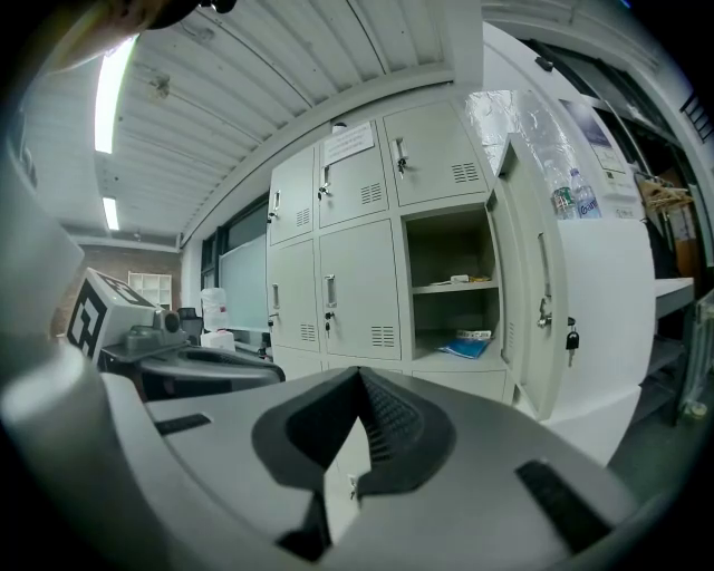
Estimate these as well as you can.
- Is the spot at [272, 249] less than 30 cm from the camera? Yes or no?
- no
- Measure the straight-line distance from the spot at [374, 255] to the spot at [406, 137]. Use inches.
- Around 17.1 in, point to point.
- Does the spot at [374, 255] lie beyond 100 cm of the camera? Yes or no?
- no
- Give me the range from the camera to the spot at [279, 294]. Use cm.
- I'd say 68.1 cm.
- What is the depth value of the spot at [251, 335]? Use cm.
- Somewhere near 238.4 cm.
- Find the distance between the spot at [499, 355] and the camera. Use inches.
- Around 14.6 in.
